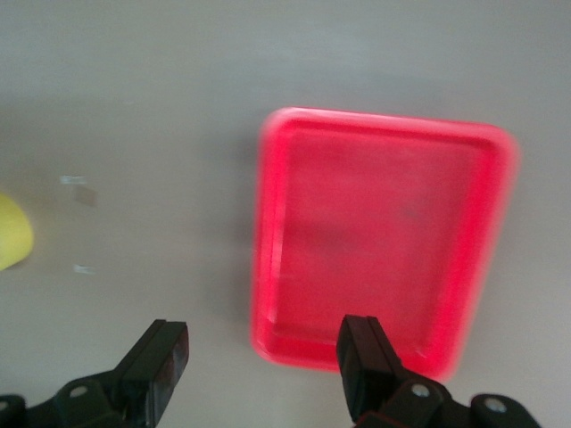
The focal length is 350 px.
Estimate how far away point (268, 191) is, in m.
0.40
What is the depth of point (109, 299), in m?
0.50
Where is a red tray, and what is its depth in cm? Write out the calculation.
Position in the image: (277, 232)
Edges: (255, 234), (489, 254)
Size in pixels = √((489 - 255)² + (254 - 234)²) = 235 px
Real size ≈ 26.8 cm
Distance = focal length × real size / size in pixels = 350 × 26.8 / 235 = 39.9 cm
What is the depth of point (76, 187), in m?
0.45
